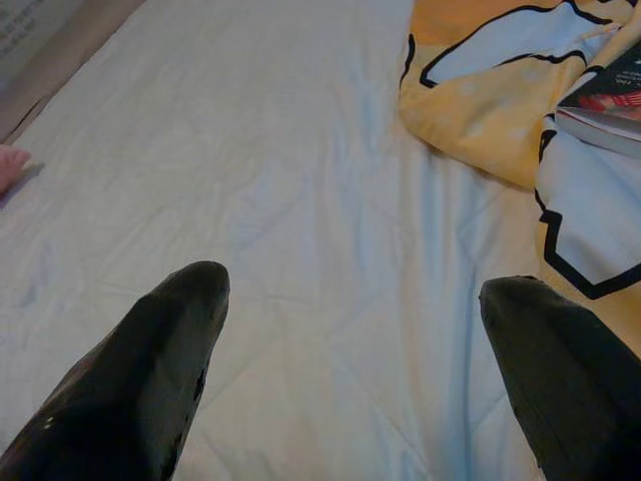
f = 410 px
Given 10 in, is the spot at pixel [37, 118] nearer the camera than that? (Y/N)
N
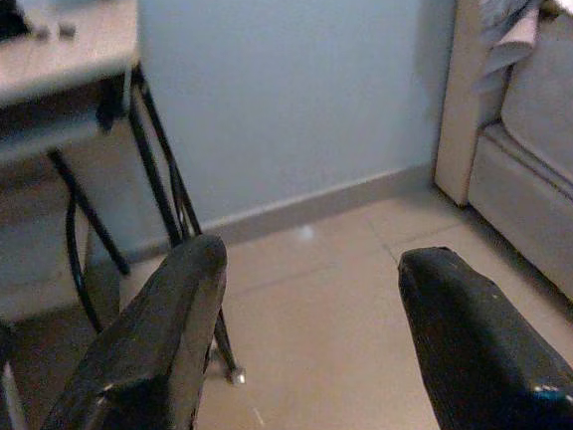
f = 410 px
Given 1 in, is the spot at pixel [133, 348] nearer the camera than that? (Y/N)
N
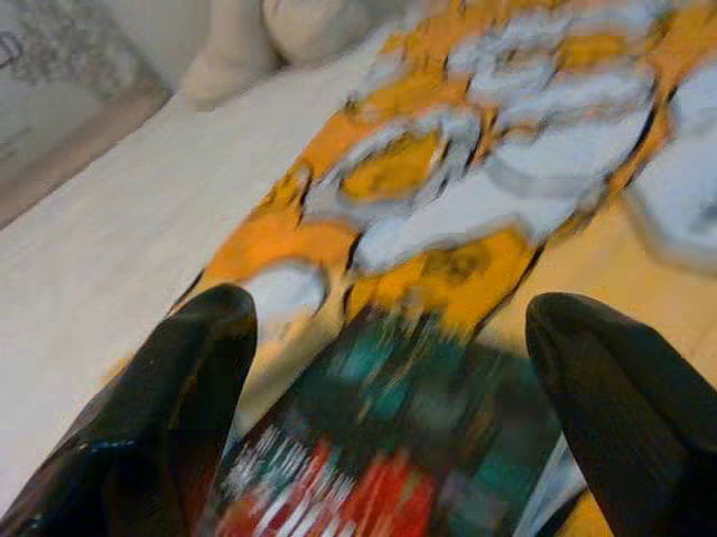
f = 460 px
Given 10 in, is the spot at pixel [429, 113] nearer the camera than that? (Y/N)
N
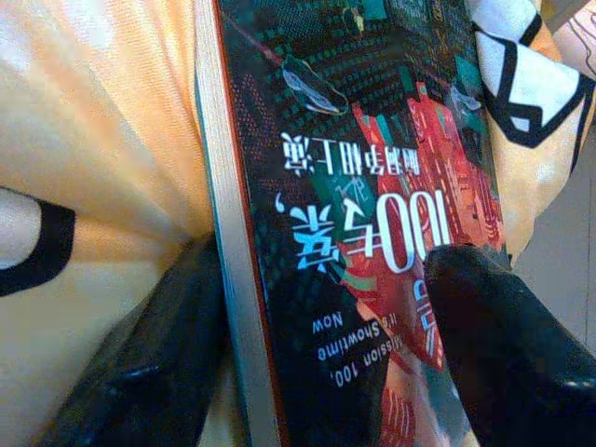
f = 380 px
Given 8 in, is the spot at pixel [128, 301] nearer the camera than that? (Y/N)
Y
